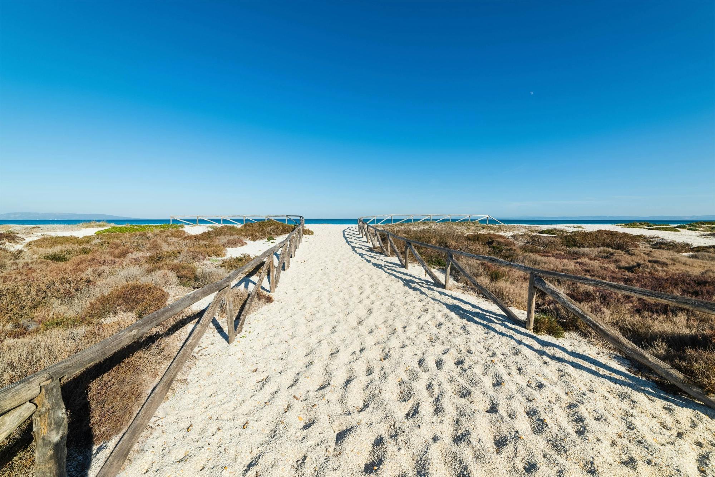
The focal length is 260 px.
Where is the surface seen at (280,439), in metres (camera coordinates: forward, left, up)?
(2.60, 0.78, -2.04)

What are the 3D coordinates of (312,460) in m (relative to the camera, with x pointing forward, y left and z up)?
(2.38, 0.42, -2.07)

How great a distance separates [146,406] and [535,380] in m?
4.49

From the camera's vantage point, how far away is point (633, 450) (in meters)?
2.43

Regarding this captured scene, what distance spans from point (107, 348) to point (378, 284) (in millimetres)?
6264

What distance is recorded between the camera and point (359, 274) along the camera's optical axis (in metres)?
9.00

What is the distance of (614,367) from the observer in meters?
3.69

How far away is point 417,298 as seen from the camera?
656cm

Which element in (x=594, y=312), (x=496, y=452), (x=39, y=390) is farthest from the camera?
(x=594, y=312)

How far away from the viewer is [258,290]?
602cm

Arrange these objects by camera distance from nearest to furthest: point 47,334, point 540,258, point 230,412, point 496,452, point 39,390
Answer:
point 39,390 → point 496,452 → point 230,412 → point 47,334 → point 540,258

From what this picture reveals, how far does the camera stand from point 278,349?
4.26 meters

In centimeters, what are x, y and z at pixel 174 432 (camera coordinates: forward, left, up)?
(264, 189, -200)

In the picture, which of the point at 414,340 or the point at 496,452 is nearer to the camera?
the point at 496,452

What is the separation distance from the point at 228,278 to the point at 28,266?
26.7 ft

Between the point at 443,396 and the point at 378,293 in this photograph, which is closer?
the point at 443,396

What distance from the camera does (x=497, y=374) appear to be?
11.6 ft

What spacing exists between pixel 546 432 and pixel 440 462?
47.9 inches

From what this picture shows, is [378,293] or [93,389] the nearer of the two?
[93,389]

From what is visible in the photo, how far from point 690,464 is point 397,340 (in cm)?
320

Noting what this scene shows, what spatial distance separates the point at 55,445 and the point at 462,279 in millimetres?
8503

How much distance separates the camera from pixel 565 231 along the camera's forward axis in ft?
77.5

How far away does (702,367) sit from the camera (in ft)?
10.8
